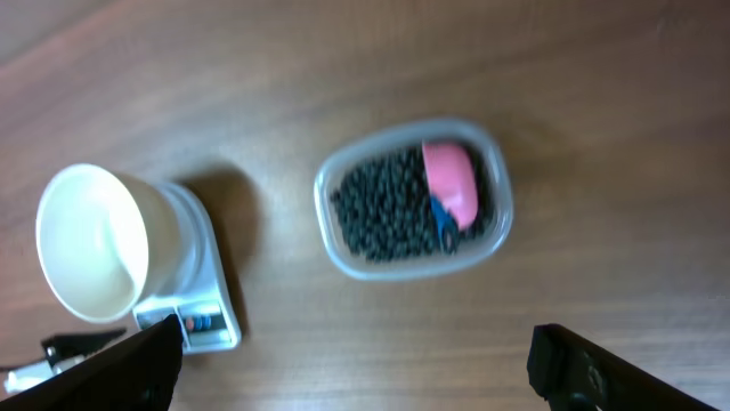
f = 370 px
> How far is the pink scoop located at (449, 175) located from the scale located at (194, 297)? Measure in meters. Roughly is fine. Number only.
0.35
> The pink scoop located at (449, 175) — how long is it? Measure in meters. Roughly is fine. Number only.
0.07
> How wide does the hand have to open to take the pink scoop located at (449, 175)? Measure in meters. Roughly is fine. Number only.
0.03
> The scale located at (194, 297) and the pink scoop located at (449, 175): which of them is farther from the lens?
scale
